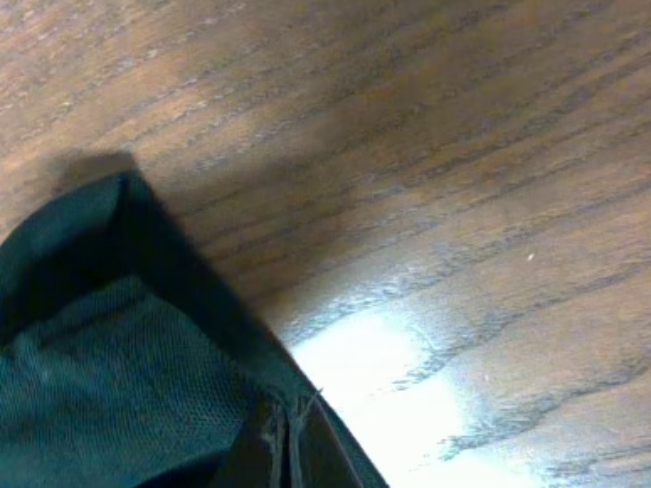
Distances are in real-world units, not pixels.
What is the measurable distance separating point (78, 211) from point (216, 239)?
0.137 feet

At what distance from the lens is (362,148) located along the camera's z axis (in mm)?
138

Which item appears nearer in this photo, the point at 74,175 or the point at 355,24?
the point at 355,24

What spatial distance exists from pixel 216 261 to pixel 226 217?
0.01 metres

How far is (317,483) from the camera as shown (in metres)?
0.07

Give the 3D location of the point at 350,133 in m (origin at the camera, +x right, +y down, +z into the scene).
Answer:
(0.006, -0.028, 0.138)

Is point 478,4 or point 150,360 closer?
point 478,4

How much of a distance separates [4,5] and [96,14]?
0.03 m

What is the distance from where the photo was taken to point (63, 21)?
0.14 m

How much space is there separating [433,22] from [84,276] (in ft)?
0.39

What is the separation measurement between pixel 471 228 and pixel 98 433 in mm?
126

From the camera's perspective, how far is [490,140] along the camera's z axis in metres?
0.13

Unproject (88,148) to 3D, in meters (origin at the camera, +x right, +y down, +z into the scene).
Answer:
(-0.068, -0.027, 0.150)

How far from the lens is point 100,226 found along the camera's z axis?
152mm

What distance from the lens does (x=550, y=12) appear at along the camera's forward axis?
0.408 feet

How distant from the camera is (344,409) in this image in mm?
155

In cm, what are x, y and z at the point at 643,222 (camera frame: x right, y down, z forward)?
(7.3, -0.5, 13.1)

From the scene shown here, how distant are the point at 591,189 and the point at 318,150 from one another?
0.07 meters

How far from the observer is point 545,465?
0.488 ft

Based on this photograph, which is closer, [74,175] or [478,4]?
[478,4]

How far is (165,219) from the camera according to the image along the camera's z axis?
151 millimetres
